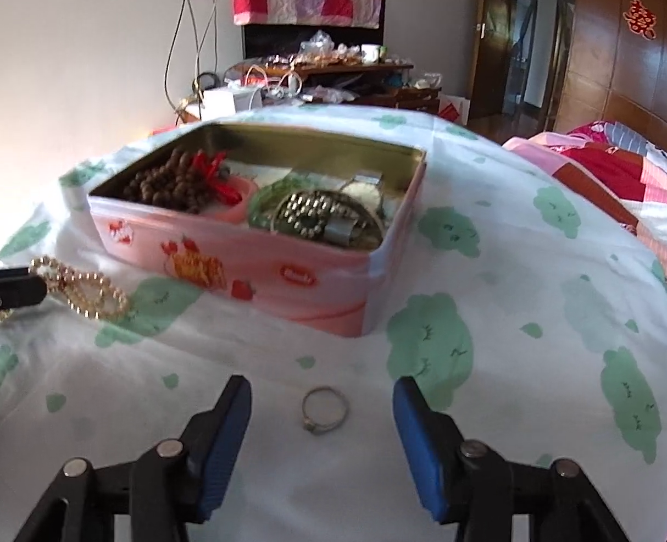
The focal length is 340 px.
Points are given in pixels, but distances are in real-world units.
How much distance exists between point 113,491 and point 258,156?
28.0 cm

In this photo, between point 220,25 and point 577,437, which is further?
point 220,25

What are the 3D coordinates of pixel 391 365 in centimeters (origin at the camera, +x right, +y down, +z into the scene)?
(2.6, 4.1, 14.2)

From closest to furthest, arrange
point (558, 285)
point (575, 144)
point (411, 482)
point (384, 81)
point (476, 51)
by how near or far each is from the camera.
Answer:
point (411, 482) < point (558, 285) < point (575, 144) < point (384, 81) < point (476, 51)

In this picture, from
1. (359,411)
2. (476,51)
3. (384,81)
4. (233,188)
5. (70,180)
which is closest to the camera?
(359,411)

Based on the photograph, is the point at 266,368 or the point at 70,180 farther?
the point at 70,180

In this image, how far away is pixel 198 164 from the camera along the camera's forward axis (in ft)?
0.745

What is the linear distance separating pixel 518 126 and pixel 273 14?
3.046 meters

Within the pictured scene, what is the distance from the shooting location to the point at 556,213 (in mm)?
242

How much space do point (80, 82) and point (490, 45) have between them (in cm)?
327.6

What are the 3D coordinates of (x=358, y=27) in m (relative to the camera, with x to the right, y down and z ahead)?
(0.153, -1.351, 1.507)

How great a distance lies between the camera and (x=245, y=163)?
295 mm

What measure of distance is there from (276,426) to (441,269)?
0.421ft

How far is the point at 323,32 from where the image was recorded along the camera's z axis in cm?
140.7

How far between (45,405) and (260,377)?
0.361ft

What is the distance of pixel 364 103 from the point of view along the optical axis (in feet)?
4.986

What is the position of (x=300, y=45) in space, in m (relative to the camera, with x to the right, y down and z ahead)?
(-0.149, -1.127, 1.397)

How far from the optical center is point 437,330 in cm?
15.7

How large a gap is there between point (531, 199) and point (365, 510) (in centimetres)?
27.7

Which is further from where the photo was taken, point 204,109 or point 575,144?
point 204,109

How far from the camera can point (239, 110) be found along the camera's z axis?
1075 millimetres

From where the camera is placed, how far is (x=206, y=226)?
145 mm

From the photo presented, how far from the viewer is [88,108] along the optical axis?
1025 millimetres
